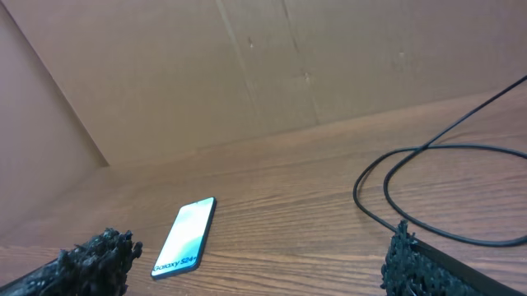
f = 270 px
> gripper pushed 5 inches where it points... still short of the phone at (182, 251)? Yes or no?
Yes
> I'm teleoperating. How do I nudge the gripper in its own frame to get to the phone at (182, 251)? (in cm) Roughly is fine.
Left 12 centimetres, down 24 centimetres, forward 23 centimetres
